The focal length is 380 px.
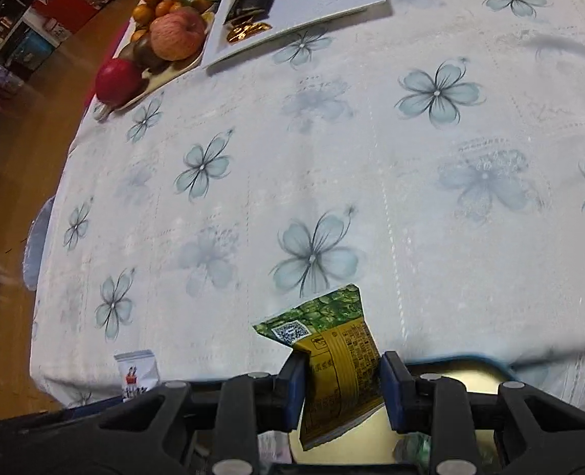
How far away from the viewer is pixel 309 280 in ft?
0.97

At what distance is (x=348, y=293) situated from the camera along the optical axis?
15.9 cm

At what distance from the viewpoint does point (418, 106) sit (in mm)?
311

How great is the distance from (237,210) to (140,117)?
0.29m

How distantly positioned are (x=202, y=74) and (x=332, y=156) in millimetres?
267

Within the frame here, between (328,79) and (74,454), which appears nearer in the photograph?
(74,454)

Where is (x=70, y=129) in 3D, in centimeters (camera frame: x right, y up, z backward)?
(-105.6, 51.8, -152.4)

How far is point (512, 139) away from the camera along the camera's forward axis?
260 millimetres

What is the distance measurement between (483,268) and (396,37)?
0.873 ft

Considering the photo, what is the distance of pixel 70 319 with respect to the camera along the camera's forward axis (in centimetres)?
44.0

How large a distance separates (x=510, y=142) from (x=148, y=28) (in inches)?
24.94

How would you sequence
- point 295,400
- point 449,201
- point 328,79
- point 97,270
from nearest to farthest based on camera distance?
1. point 295,400
2. point 449,201
3. point 328,79
4. point 97,270

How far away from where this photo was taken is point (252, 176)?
14.43 inches

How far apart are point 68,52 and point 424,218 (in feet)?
9.71

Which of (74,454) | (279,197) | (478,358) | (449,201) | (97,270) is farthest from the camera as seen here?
(97,270)

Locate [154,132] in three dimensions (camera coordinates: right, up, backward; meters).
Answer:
(-0.190, 0.143, -0.483)

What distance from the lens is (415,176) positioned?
28.8 cm

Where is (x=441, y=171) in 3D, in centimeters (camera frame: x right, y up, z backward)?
(11.5, 5.3, -27.9)

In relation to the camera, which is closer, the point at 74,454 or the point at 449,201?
the point at 74,454

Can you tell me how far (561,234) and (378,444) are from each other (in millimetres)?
195

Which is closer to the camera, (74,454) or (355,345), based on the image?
(74,454)

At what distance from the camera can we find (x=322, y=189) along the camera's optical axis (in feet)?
1.06

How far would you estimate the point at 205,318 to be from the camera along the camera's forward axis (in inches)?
13.09
